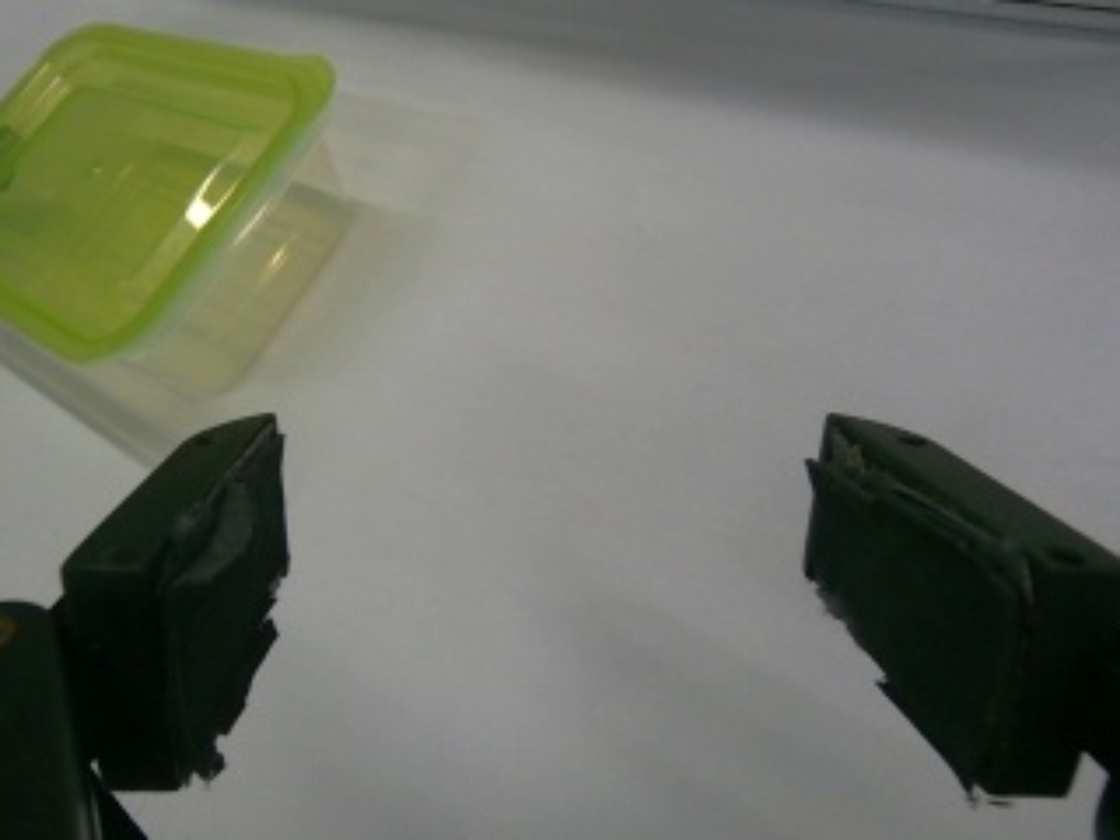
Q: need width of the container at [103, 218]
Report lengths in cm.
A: 12.0 cm
